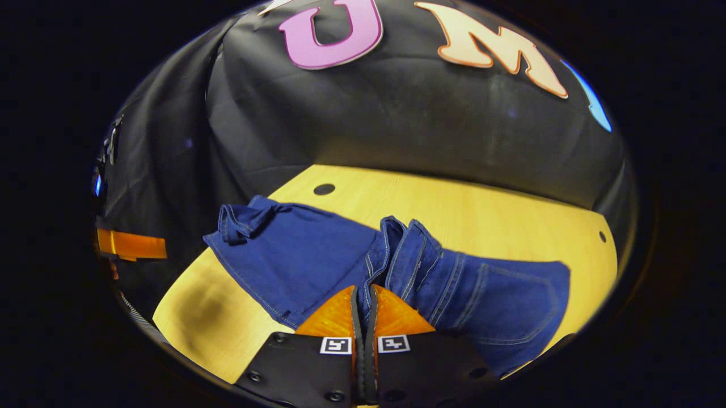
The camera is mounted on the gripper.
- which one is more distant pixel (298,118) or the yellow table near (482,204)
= pixel (298,118)
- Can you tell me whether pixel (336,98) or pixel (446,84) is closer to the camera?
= pixel (446,84)
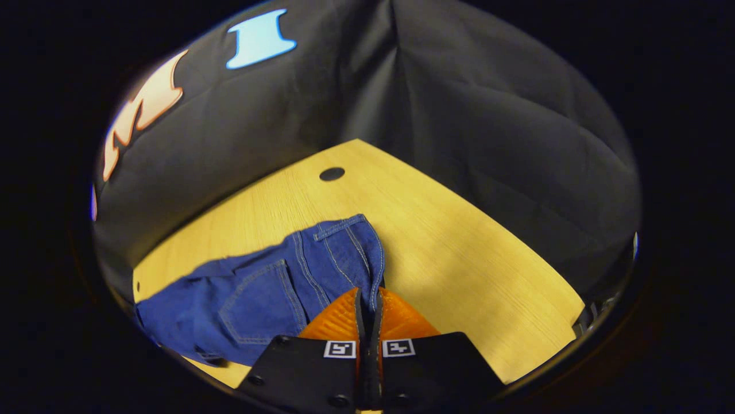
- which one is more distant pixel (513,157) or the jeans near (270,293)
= pixel (513,157)
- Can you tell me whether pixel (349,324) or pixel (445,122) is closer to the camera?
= pixel (349,324)
